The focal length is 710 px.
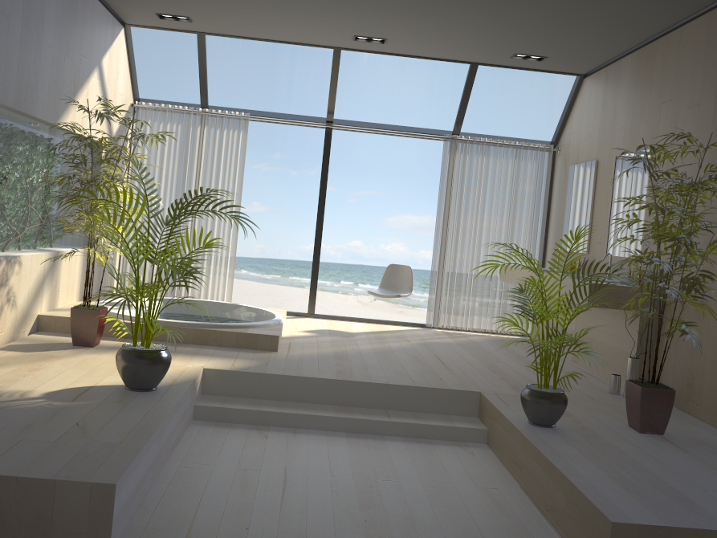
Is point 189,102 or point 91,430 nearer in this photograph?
point 91,430

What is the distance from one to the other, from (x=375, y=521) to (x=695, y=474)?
1.54 m

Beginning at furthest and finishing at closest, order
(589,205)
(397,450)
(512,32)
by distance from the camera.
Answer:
(589,205) > (512,32) > (397,450)

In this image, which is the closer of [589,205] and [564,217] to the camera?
[589,205]

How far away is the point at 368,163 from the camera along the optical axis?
17.8m

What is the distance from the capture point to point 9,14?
4.29 meters

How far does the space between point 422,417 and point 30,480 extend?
261 cm

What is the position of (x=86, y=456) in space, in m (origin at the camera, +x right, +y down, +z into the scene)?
(-1.08, 0.74, 2.84)

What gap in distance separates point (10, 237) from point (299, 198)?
13.1 meters

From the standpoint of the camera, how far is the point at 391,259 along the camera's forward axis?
17948 millimetres

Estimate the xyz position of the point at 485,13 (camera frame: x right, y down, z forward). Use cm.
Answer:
(98, -198, 542)

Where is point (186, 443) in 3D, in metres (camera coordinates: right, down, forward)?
(-0.94, 0.96, 3.94)

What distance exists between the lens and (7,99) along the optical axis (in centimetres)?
441

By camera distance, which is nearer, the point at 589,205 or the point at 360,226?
the point at 589,205

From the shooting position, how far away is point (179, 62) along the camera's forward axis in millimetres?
16603

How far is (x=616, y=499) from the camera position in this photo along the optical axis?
297cm

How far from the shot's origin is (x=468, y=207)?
7584 millimetres

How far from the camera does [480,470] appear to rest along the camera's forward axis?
4.01 metres

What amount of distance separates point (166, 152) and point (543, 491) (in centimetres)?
539

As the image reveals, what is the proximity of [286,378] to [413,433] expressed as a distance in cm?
90

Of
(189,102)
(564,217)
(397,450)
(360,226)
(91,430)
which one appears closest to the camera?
(91,430)

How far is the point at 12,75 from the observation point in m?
4.44

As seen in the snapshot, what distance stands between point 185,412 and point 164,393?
226mm
